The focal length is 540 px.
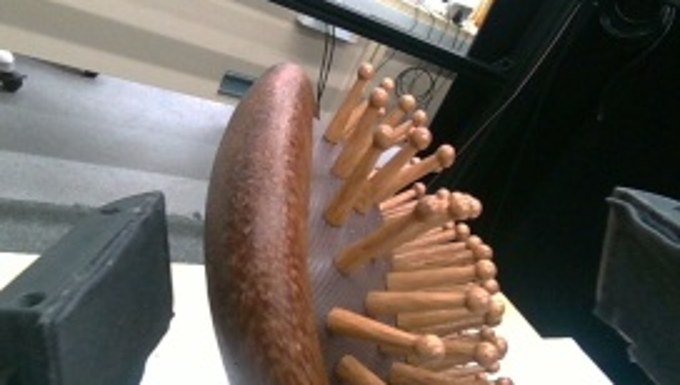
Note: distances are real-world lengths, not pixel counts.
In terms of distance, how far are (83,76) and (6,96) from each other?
13.65 inches

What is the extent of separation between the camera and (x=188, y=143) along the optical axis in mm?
1843

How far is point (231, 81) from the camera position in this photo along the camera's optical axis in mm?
1389

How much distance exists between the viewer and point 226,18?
126.8 cm

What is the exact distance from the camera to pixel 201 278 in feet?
1.221

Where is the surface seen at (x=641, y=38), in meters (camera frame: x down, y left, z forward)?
(-0.352, -0.687, 1.241)

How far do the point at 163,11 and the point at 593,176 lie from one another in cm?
109.0

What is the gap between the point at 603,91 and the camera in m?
1.338

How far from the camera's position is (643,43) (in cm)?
124.5

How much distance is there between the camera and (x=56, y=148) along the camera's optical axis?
147.5 cm

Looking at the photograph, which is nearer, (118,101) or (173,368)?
(173,368)

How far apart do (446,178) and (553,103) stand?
12.46 inches

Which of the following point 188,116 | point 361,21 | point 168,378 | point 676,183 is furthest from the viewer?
point 188,116

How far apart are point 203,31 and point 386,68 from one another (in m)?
0.522

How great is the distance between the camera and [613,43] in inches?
50.28

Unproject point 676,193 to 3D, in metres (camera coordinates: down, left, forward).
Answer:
(0.003, -0.724, 1.176)

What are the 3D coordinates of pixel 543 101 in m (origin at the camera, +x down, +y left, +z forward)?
(-0.220, -0.491, 1.314)

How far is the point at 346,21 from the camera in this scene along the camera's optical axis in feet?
3.440

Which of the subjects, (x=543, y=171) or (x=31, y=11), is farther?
(x=543, y=171)

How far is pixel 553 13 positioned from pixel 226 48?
30.29 inches

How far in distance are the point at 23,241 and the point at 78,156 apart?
39.8 cm

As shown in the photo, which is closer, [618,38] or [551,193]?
[618,38]

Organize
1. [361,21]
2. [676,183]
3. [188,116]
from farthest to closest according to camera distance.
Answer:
[188,116]
[676,183]
[361,21]
